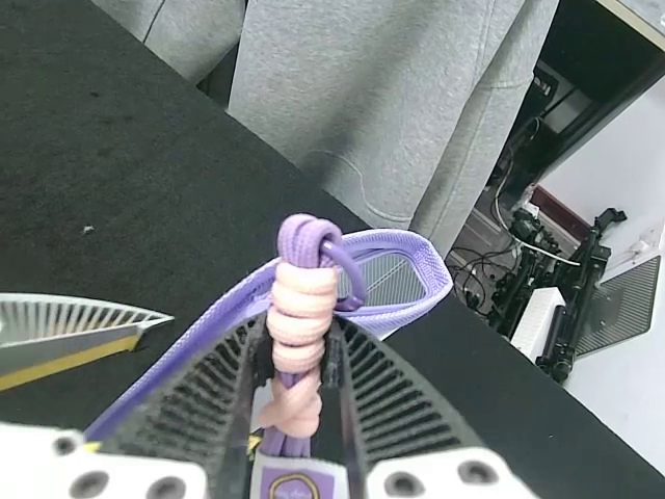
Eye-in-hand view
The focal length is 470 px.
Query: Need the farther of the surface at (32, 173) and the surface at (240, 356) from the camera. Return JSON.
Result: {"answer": "surface at (32, 173)"}
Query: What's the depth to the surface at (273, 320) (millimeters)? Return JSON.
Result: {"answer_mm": 119}
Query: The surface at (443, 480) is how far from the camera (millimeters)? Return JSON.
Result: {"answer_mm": 75}
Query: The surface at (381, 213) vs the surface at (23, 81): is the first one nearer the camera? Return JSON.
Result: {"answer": false}
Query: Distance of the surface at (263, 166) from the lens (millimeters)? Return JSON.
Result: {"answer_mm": 461}
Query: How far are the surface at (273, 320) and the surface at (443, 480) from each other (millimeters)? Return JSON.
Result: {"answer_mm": 58}
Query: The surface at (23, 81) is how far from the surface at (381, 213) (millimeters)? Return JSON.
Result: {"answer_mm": 404}
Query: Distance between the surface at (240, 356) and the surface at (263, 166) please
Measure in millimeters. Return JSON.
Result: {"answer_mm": 365}
